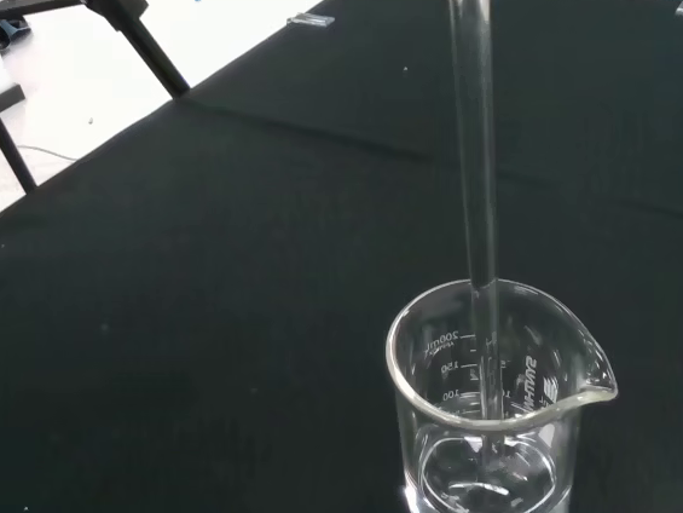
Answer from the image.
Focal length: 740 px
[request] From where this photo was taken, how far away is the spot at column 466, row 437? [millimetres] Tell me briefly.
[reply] The spot at column 466, row 437 lies at roughly 260 mm from the camera.
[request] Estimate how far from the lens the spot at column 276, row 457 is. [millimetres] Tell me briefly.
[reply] In camera coordinates, the spot at column 276, row 457 has a depth of 342 mm.
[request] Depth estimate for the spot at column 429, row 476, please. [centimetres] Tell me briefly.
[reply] The spot at column 429, row 476 is at a depth of 27.2 cm.
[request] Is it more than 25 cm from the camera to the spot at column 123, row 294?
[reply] yes
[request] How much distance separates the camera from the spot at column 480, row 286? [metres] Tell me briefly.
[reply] Along the camera's viewing axis, the spot at column 480, row 286 is 0.270 m out.
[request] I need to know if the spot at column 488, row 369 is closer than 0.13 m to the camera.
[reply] no
